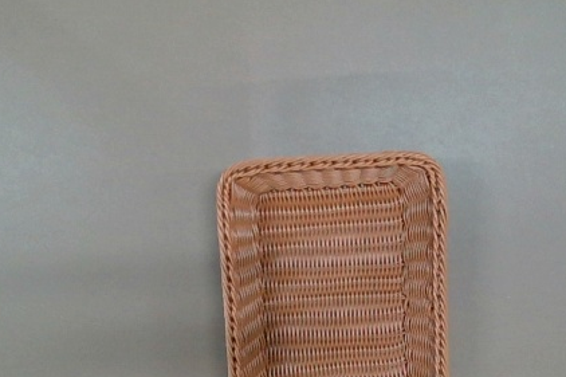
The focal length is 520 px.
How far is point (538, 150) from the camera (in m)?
0.59
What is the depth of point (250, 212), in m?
0.60
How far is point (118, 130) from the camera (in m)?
0.60
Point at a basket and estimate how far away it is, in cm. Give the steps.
Location: (334, 239)
Edge pixels: (226, 313), (445, 300)
Span in pixels = √((445 - 226)² + (313 - 300)²) = 219 px
Real span ≈ 23.9 cm
Distance = focal length · real span / span in pixels = 520 · 23.9 / 219 = 56.7 cm
